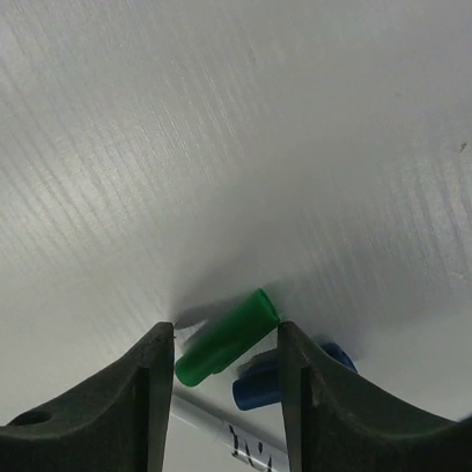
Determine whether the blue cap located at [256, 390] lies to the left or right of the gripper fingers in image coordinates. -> right
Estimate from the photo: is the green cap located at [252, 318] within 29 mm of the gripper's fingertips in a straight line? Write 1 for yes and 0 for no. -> 1
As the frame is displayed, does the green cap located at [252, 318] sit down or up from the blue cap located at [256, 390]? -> up
